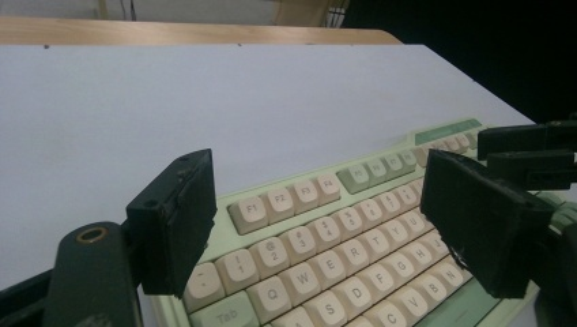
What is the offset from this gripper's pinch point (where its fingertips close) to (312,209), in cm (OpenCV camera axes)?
(0.5, 2.3, 7.4)

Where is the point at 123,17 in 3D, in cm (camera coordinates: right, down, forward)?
(-72.6, -64.6, 129.5)

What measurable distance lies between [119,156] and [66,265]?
0.178 meters

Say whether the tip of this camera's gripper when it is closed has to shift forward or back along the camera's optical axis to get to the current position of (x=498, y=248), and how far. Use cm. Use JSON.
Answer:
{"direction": "back", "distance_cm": 4.2}

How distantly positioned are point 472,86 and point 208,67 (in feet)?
1.436

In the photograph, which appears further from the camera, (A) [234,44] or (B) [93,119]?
(A) [234,44]

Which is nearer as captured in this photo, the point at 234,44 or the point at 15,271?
the point at 15,271

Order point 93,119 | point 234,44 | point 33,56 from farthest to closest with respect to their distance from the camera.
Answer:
point 234,44 > point 33,56 > point 93,119

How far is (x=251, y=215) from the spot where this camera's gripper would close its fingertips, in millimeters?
61

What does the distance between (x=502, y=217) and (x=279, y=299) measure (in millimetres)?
104

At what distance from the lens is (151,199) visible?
0.069 meters

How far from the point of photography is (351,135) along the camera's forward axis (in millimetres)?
306

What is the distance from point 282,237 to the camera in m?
0.162

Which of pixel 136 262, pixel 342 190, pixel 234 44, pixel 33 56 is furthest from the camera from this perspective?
pixel 234 44

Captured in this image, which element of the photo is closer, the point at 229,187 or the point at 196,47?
the point at 229,187

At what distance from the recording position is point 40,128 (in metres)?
0.210

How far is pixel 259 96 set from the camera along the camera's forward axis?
31.0cm

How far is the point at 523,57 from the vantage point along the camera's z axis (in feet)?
2.159

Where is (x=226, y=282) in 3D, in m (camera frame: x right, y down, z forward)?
(-0.028, 0.056, 0.138)

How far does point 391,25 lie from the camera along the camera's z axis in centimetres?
117.7

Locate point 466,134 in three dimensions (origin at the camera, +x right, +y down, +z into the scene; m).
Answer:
(0.178, -0.028, 0.291)

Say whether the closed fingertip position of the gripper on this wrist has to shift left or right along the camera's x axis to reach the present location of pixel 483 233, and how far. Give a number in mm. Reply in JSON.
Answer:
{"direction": "right", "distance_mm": 40}

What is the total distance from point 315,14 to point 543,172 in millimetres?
1767

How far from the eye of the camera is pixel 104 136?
0.720ft

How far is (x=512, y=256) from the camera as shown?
0.223 feet

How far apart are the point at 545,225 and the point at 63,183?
23.3 centimetres

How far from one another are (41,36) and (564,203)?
21.13 inches
